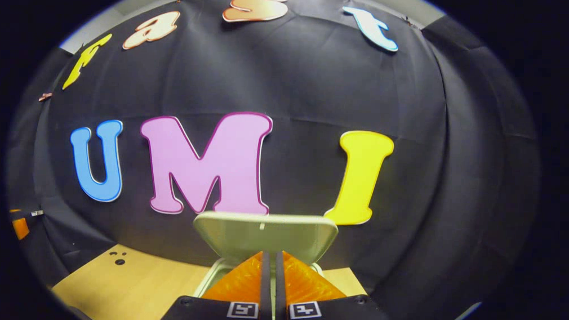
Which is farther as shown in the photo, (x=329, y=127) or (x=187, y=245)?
(x=187, y=245)

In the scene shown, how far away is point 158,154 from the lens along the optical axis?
38.5 cm

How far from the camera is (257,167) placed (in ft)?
1.378

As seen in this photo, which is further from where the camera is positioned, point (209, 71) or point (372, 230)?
point (372, 230)

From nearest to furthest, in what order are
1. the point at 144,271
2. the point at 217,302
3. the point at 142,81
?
1. the point at 217,302
2. the point at 142,81
3. the point at 144,271

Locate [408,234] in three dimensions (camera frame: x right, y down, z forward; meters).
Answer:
(0.476, 0.298, 0.503)

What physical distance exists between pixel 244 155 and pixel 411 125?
1.573 ft

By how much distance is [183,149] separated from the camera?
39.2cm

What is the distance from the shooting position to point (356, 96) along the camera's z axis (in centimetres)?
40.6

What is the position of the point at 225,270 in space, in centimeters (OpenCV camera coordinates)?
(-11.2, 24.0, 27.4)

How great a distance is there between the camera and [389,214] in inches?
18.96

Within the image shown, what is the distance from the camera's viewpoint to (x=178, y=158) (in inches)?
15.52

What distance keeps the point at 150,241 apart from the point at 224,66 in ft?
2.322

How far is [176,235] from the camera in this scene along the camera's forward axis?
46.0 cm

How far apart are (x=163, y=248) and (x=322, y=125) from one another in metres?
0.718

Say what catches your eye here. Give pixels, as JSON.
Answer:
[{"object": "upright lid", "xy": [265, 233]}]

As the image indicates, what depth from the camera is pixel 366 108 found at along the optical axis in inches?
16.20

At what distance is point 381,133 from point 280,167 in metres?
0.281
